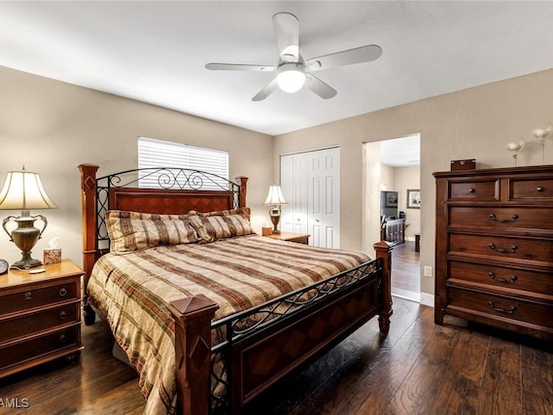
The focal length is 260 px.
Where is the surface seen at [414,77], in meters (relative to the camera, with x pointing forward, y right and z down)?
(2.72, 1.41, -1.33)

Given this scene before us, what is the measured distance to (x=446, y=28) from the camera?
1.96 m

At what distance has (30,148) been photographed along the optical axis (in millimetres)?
2569

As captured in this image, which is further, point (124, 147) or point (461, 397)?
point (124, 147)

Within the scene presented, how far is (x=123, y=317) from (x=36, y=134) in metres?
2.22

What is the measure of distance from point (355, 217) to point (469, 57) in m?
2.26

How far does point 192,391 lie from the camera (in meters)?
1.04

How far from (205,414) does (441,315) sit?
256cm

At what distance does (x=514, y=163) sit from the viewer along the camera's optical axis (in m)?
2.72

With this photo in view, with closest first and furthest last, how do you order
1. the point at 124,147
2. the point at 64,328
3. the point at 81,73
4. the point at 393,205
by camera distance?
the point at 64,328, the point at 81,73, the point at 124,147, the point at 393,205

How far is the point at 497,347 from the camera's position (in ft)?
7.59

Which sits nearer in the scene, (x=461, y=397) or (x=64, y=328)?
(x=461, y=397)

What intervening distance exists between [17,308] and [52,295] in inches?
7.8

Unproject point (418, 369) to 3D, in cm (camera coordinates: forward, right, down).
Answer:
(199, 106, 122)

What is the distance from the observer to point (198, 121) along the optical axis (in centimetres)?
391

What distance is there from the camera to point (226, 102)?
3.34 metres

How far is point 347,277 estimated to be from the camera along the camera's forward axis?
2116 mm

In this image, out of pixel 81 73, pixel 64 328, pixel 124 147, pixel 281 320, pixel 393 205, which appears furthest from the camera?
pixel 393 205

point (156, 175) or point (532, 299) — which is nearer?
point (532, 299)

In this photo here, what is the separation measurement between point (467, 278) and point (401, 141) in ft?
10.8

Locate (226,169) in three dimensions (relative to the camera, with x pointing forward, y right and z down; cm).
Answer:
(434, -82, -63)

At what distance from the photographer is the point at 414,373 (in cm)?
195

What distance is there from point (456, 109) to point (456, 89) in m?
0.21
